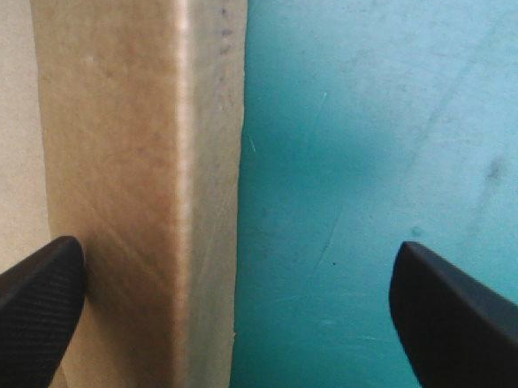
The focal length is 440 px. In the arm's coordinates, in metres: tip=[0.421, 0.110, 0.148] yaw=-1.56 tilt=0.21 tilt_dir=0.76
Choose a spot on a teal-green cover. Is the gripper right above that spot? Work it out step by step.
Teal-green cover: pixel (381, 127)
Spot straight below the gripper: (258, 199)
Offset right in the picture: about 0.047 m
Offset up in the picture: about 0.033 m
Picture right, in the arm's axes = (cos(yaw), sin(yaw)) = (cos(-1.56), sin(-1.56)) = (0.011, -1.000)
Picture up, in the arm's axes = (-sin(yaw), cos(yaw)) = (1.000, 0.011)
Move = offset right * picture right + offset up * picture up = 0.047 * (0.011, -1.000) + 0.033 * (1.000, 0.011) = (0.034, -0.047) m
Target = tip + move = (0.421, 0.110) + (0.034, -0.047) = (0.455, 0.063) m
Length of the move = sqrt(0.034^2 + (-0.047)^2) = 0.058 m
Lined up (within 0.02 m)? 0.058 >= 0.02, so no
